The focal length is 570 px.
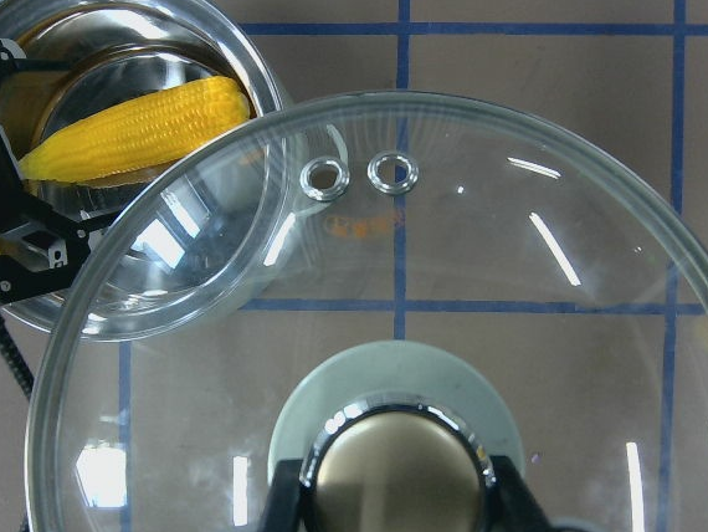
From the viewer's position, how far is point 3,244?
31.3cm

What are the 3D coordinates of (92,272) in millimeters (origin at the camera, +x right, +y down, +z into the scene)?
(-95, 2, 209)

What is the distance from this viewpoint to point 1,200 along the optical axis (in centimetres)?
28.2

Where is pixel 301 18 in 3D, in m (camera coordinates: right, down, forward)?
(-0.045, -0.212, 0.493)

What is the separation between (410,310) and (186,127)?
0.754 ft

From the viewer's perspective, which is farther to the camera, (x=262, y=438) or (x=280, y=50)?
(x=280, y=50)

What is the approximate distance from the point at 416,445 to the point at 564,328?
0.40 m

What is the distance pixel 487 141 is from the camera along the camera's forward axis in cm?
21.5

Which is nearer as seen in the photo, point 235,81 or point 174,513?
point 174,513

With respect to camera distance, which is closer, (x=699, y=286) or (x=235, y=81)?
(x=699, y=286)

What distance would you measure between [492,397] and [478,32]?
16.10 inches

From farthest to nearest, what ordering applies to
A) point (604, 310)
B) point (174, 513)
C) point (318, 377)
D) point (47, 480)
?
point (604, 310) → point (174, 513) → point (47, 480) → point (318, 377)

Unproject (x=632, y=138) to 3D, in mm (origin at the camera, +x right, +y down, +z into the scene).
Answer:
(239, -109, 492)

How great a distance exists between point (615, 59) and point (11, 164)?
46.1 centimetres

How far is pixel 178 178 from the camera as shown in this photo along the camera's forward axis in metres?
0.21

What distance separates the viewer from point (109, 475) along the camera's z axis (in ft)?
0.70

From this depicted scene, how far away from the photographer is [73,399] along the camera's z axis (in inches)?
8.12

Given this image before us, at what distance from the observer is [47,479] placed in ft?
0.64

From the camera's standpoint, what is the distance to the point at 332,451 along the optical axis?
0.14 metres

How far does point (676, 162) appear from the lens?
0.49m

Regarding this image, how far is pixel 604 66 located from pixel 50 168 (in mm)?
452

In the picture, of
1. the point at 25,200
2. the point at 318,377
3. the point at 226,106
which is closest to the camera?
the point at 318,377

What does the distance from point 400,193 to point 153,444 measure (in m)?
0.14
